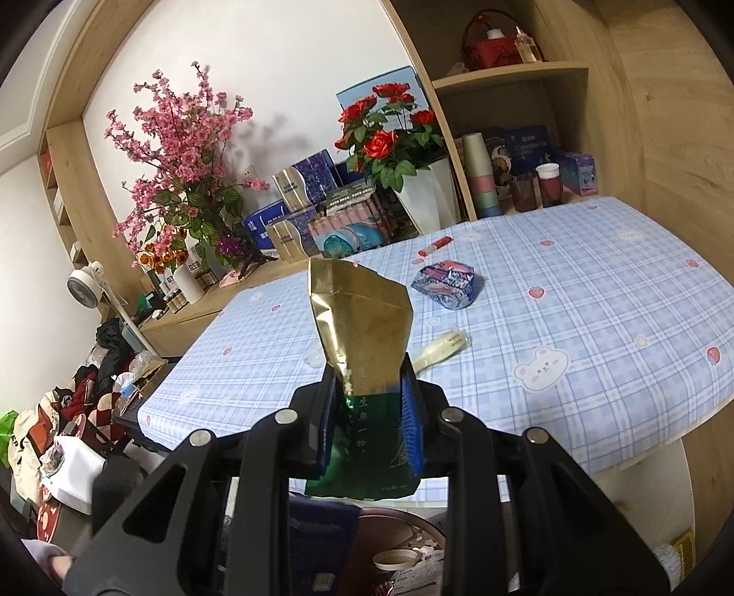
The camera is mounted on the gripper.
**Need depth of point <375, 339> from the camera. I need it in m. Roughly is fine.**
0.11 m.

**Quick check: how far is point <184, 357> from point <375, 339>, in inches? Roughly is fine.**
31 in.

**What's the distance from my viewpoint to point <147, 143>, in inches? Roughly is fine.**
28 in.

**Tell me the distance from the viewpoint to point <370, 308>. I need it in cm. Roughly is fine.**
11 cm.

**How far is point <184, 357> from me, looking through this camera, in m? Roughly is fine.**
0.66 m.

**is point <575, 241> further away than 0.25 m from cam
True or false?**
True.

